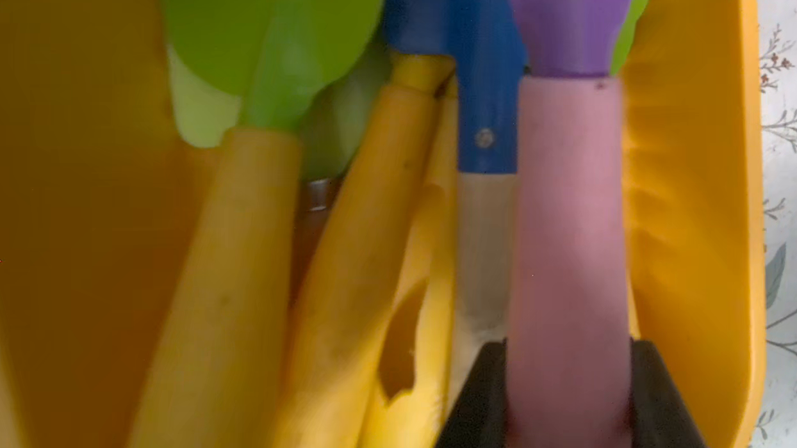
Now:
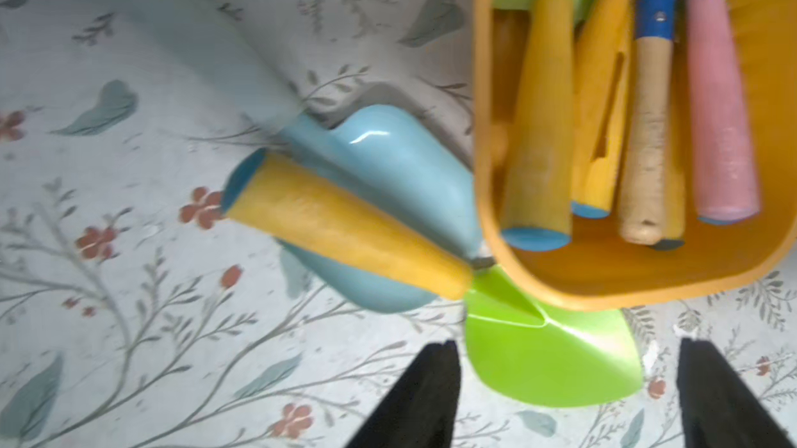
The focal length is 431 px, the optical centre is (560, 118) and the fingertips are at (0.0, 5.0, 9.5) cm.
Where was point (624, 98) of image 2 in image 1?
[448, 274]
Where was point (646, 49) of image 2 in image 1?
[467, 197]
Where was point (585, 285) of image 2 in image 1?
out of view
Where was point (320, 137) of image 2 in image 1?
out of view
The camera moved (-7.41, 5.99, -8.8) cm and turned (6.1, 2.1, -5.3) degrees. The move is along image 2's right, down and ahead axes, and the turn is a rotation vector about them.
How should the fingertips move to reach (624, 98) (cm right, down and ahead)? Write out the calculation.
Match in image 1: (448, 274)
Lens distortion: small
Corrected for the turn = (448, 274) rotated by (-6.1, -2.1, 5.3) degrees = (409, 318)
Shift in y = 318 − 98 = 220 px
Pixels from centre = 318 − 118 = 200 px
Depth = (focal length × move down − pixels from centre × move ahead) / shift = (431 × 5.99 − 200 × (-8.8)) / 220 = (2581.69 − (-1760)) / 220 = 4341.69 / 220 = 19.7 cm
Right of the camera = (x − centre x) × depth / focal length = (624 − 560) × 19.7 / 431 = 2.9 cm
Down from the camera = (y − centre y) × depth / focal length = (98 − 118) × 19.7 / 431 = -0.9 cm
From the fingertips = (right, down, depth) − fingertips = (2.9, -0.9, 19.7) − (0.0, 5.0, 9.5) = (2.9, -5.9, 10.2) cm
Would the fingertips close on that exact spot? no
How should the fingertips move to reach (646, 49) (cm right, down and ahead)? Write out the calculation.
Match in image 1: (467, 197)
Lens distortion: small
Corrected for the turn = (467, 197) rotated by (-6.1, -2.1, 5.3) degrees = (438, 236)
Shift in x = 438 − 646 = -208 px
Pixels from centre = 438 − 560 = -122 px
Depth = (focal length × move right − pixels from centre × move ahead) / shift = (431 × (-7.41) − (-122) × (-8.8)) / (-208) = (-3193.71 − 1073.6) / (-208) = -4267.31 / (-208) = 20.5 cm
Right of the camera ≈ 4.1 cm
Down from the camera ≈ -3.1 cm
From the fingertips = (right, down, depth) − fingertips = (4.1, -3.1, 20.5) − (0.0, 5.0, 9.5) = (4.1, -8.1, 11.0) cm
Would the fingertips close on that exact spot? no
